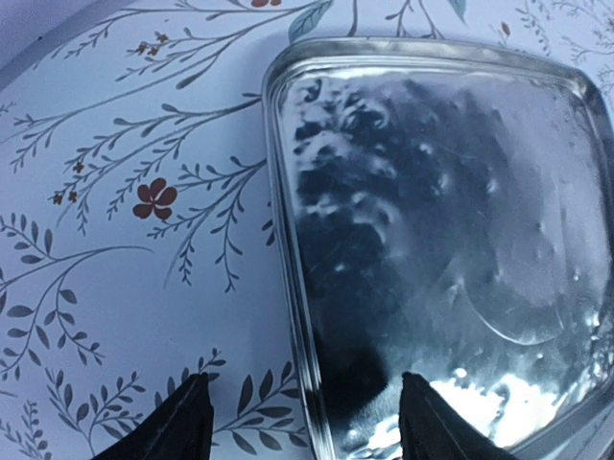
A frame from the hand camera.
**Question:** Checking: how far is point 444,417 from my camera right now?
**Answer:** 65 mm

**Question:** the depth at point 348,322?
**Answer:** 104 mm

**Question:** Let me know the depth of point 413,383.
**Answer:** 84 mm

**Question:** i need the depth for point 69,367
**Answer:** 91 mm

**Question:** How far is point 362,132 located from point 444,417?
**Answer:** 92 mm

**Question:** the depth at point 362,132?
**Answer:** 110 mm

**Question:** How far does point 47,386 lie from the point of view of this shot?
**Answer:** 88 mm

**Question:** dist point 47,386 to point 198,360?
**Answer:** 67 mm

